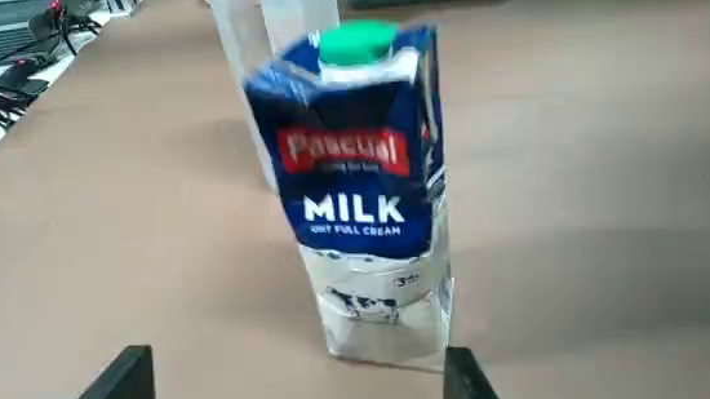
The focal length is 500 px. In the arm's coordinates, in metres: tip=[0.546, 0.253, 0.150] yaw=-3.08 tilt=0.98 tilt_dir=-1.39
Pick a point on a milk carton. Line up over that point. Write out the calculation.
Milk carton: pixel (365, 196)
Going straight down, the gripper lands: below the picture
Offset right in the picture ≈ 0.022 m
Offset up in the picture ≈ 0.081 m
Picture right, in the arm's axes = (cos(yaw), sin(yaw)) = (cos(-3.08), sin(-3.08)) = (-0.998, -0.062)
Picture up, in the arm's axes = (-sin(yaw), cos(yaw)) = (0.062, -0.998)
Move = offset right × picture right + offset up × picture up = 0.022 × (-0.998, -0.062) + 0.081 × (0.062, -0.998) = (-0.017, -0.082) m
New position = tip + move = (0.546, 0.253) + (-0.017, -0.082) = (0.529, 0.171) m
Distance to move = √((-0.017)² + (-0.082)²) = 0.084 m
Already lined up (within 0.02 m)? 0.084 ≥ 0.02, so no
